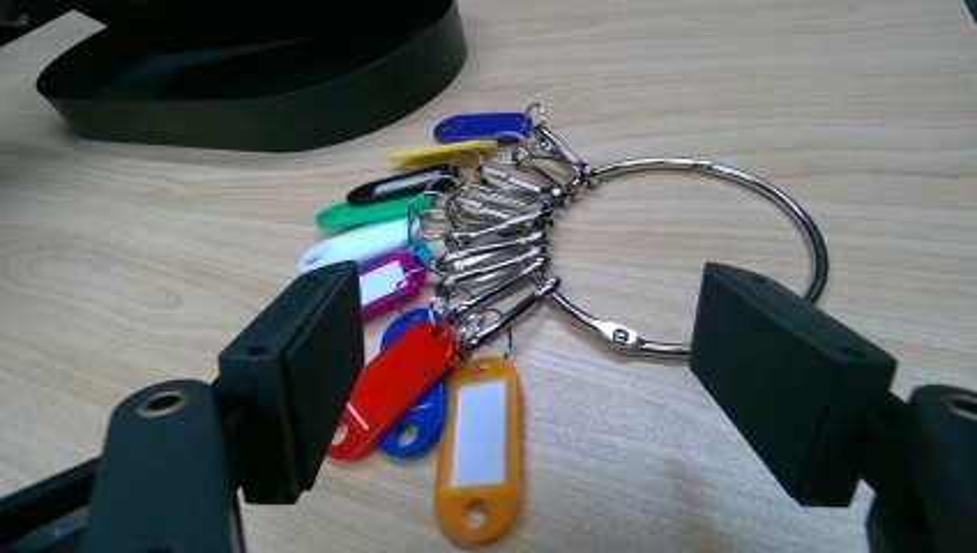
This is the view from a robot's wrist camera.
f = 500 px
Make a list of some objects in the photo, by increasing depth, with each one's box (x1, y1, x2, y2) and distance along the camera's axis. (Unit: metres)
metal ring with key tags: [548, 157, 830, 362], 0.140 m
black tray: [37, 0, 465, 152], 0.226 m

